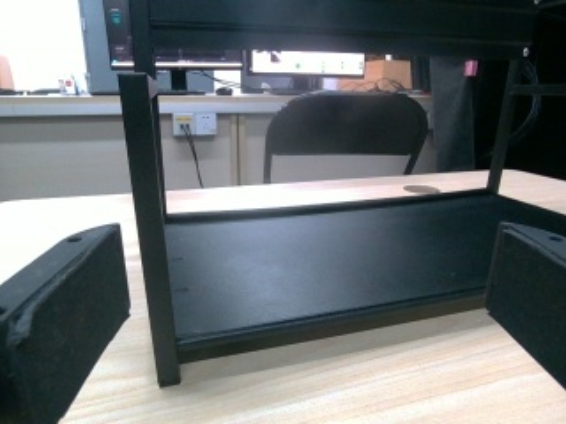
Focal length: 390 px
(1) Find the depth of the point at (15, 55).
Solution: Depth: 3166 millimeters.
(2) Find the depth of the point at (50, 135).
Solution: Depth: 1315 millimeters.
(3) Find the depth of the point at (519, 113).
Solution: Depth: 1472 millimeters.
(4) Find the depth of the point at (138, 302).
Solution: Depth: 222 millimeters.
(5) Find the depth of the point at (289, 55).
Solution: Depth: 1837 millimeters.
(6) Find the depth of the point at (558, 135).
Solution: Depth: 1382 millimeters.
